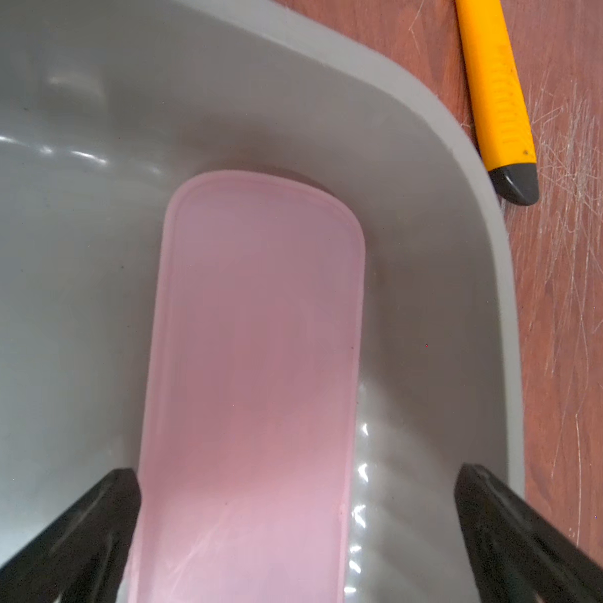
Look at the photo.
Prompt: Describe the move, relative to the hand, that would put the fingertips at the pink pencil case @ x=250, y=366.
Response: left 2.0cm / up 1.2cm / forward 3.7cm

